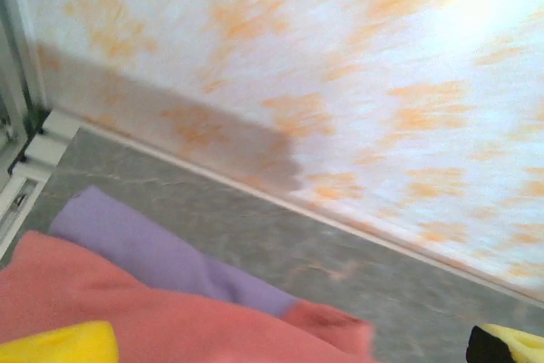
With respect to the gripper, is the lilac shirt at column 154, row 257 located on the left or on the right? left
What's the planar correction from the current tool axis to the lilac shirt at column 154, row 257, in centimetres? left by 8.8 and down by 5.4
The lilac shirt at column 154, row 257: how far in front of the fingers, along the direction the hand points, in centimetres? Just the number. 12.4
